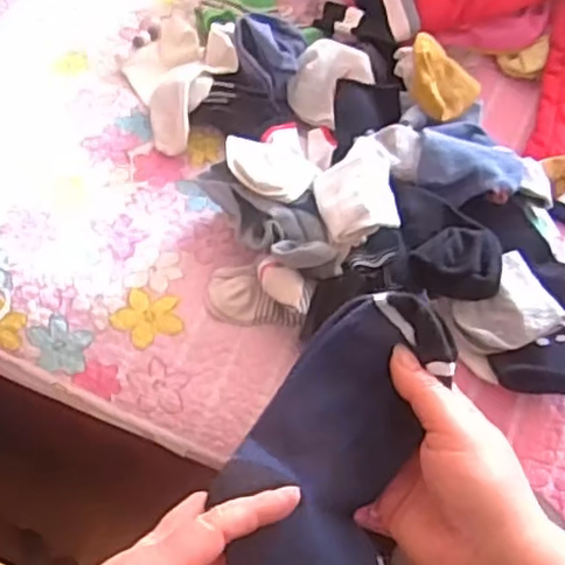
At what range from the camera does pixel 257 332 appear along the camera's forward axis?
0.650 meters

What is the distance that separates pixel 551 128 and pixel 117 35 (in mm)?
481

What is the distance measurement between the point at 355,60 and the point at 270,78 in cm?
8.9

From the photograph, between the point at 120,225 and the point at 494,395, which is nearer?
the point at 494,395

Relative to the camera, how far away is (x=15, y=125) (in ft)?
2.513

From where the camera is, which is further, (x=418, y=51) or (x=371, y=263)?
(x=418, y=51)

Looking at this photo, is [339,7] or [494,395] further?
[339,7]

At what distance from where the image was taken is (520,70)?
81.5cm

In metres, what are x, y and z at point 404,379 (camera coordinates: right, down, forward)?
(0.065, 0.052, 0.396)

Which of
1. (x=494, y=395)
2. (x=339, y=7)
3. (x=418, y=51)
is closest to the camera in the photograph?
(x=494, y=395)

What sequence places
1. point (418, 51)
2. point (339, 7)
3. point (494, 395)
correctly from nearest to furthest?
point (494, 395)
point (418, 51)
point (339, 7)

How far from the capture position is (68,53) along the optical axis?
82.7cm

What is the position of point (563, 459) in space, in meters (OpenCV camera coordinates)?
(0.228, 0.145, 0.602)

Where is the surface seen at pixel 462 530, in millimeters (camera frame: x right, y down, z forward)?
(87, 120, 357)

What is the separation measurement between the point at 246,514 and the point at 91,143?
0.519 m

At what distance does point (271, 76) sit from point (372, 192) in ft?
0.682

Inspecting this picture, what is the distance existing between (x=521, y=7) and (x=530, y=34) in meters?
0.030

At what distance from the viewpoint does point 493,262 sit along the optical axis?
23.71 inches

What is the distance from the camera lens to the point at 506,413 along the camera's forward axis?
0.616 m

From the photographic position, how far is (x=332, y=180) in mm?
635

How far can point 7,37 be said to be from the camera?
827 mm

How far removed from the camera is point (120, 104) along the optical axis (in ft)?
2.610

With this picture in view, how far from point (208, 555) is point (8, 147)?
53.9 cm
